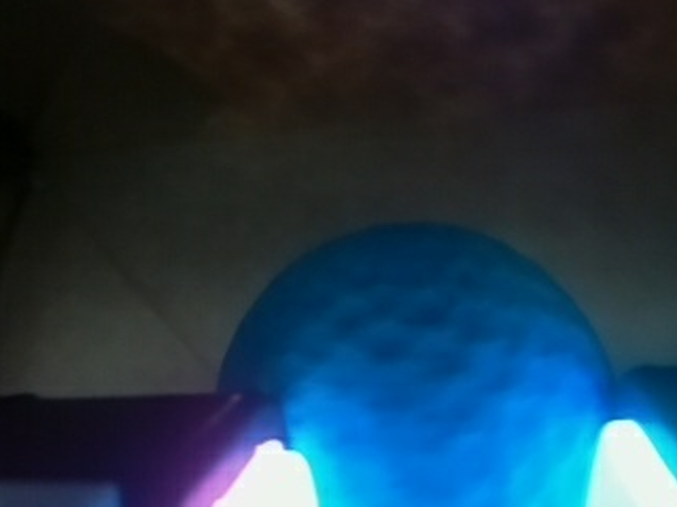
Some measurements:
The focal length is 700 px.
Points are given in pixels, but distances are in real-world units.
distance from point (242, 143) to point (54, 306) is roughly 35 mm
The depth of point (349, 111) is 97 mm.
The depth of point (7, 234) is 108 mm.
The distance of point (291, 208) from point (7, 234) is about 44 mm.
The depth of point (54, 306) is 103 mm.
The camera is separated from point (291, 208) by 98 mm.
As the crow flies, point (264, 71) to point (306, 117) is 9 mm.
